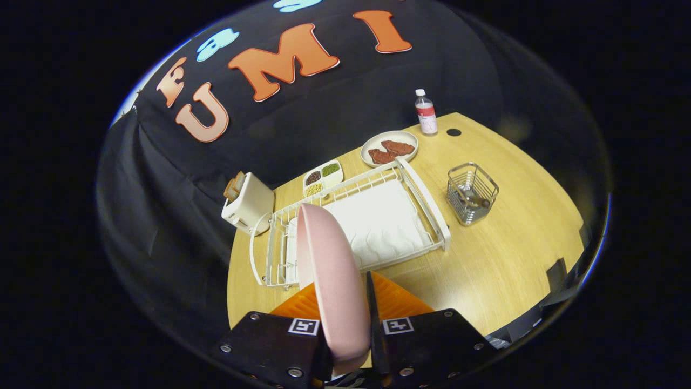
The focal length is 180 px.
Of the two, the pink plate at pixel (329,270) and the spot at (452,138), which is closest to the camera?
The pink plate at pixel (329,270).
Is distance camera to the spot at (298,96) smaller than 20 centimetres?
No.
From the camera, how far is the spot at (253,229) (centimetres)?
50.9 centimetres.
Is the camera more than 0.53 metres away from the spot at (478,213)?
No.
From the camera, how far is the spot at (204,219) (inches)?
26.8 inches.
